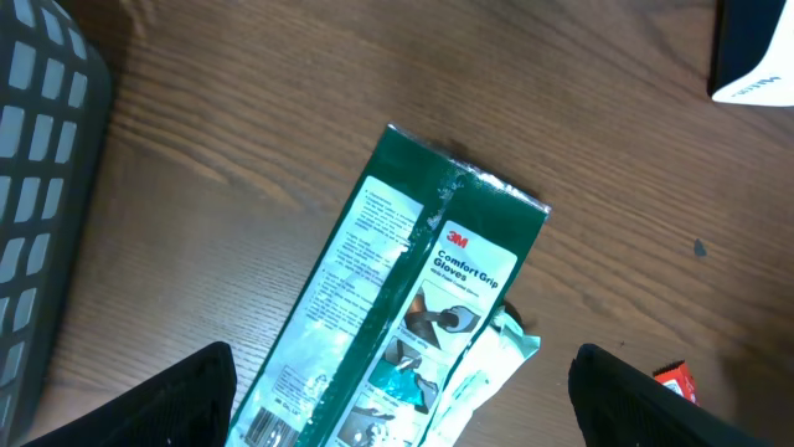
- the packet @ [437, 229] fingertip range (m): 0.208
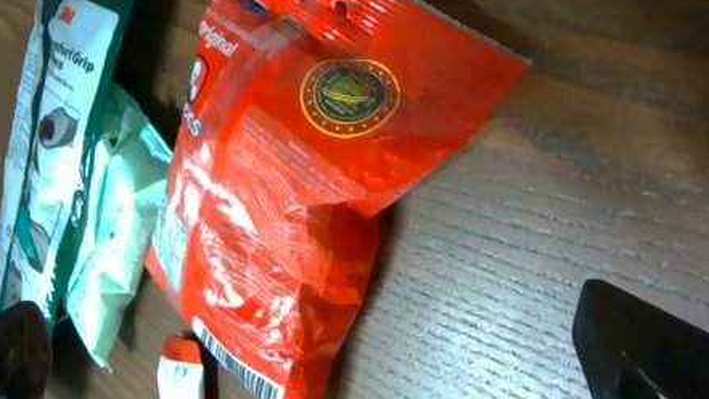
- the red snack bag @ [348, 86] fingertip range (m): 0.078
